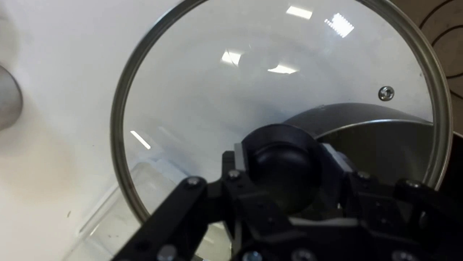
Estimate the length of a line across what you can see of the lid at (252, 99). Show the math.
True size ~ 24.6 cm
Edge pixels: (111, 116), (444, 78)
Size in pixels = sqrt((444 - 111)**2 + (116 - 78)**2) = 335 px
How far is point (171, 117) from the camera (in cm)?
31.7
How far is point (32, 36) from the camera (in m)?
0.296
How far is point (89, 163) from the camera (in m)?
0.340
